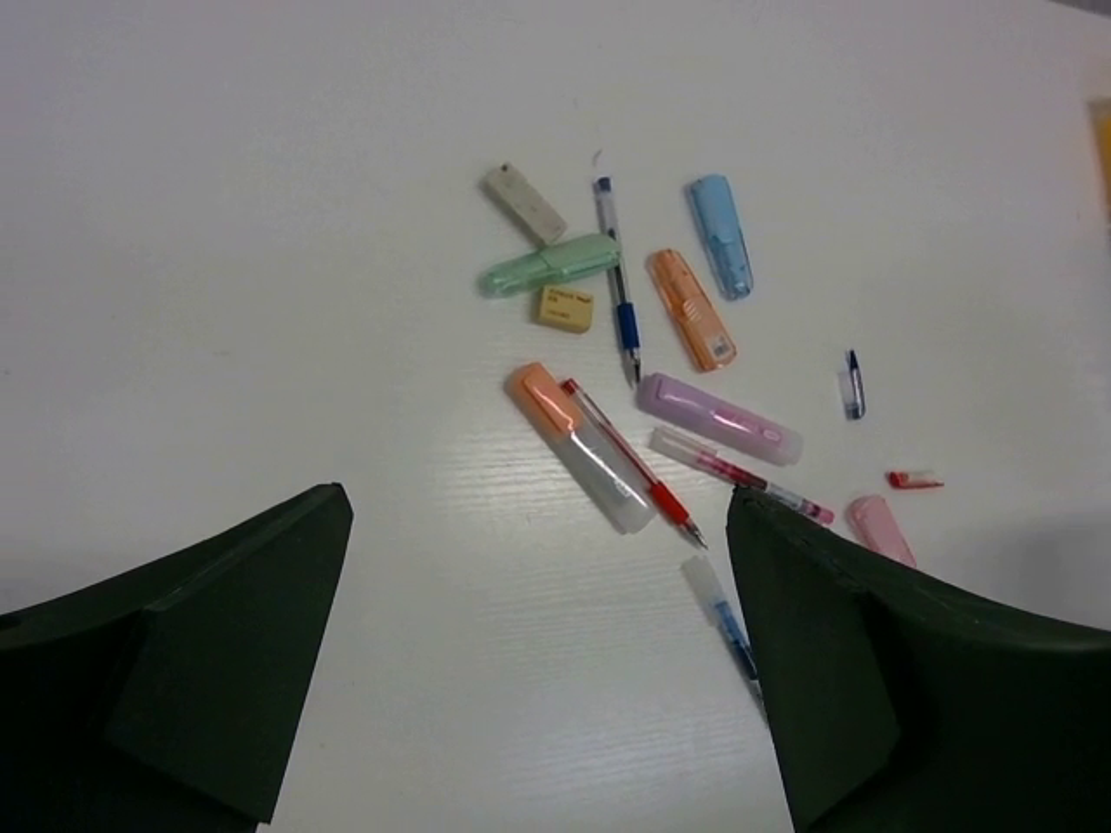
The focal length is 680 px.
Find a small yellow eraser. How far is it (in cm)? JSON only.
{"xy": [565, 308], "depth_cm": 40.6}
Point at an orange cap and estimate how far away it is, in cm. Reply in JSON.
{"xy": [539, 394], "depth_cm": 39.0}
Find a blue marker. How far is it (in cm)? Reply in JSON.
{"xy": [712, 198], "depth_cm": 45.4}
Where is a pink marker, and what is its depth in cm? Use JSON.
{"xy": [677, 446], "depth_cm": 42.8}
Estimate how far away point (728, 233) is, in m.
0.454
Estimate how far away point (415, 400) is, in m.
0.379
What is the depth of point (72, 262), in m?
0.330
